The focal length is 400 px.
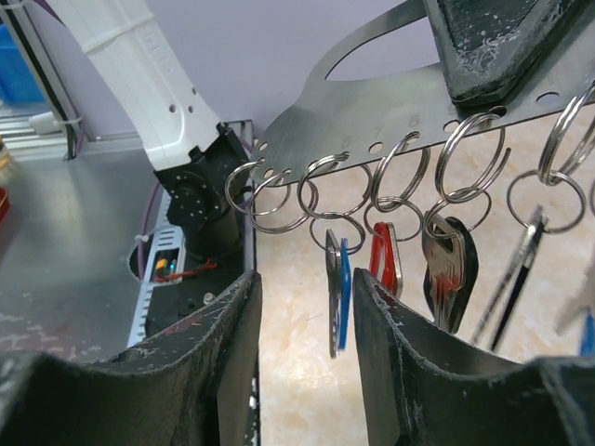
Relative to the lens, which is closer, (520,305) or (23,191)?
(520,305)

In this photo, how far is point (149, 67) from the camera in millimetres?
341

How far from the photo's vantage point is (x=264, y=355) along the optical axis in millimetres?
394

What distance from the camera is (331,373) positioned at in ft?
1.226

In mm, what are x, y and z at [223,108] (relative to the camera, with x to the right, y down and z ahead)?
(-128, -201, 711)

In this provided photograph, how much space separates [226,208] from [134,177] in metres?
0.269

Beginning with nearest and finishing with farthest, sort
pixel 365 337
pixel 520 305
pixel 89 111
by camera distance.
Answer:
pixel 365 337, pixel 520 305, pixel 89 111

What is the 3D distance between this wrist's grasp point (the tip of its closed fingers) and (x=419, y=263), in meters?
0.340

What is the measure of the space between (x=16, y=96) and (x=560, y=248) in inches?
39.53

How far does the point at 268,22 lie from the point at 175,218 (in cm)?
36.6

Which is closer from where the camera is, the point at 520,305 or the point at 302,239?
the point at 520,305

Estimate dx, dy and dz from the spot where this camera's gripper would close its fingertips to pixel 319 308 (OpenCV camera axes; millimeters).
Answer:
(20, 70, 278)

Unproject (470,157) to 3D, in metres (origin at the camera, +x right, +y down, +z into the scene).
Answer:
(0.266, -0.100, 0.601)

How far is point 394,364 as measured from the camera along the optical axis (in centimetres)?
7.4

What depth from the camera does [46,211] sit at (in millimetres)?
582

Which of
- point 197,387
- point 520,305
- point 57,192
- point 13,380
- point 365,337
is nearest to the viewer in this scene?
point 13,380

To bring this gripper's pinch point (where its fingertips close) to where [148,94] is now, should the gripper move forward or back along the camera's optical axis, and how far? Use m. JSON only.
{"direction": "forward", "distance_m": 0.199}

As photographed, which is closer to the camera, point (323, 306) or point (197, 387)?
point (197, 387)

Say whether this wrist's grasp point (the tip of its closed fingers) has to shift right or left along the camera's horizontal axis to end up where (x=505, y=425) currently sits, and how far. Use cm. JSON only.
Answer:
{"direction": "right", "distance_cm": 1.7}

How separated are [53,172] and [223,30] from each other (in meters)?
0.349

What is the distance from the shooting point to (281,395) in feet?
1.192

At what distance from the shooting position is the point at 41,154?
693 millimetres

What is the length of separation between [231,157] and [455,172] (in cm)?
34.0

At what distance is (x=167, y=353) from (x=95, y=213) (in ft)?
1.826

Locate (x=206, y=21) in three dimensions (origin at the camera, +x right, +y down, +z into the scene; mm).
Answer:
(-135, -302, 609)

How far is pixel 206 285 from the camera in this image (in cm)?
45.4

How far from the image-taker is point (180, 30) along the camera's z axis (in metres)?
0.615
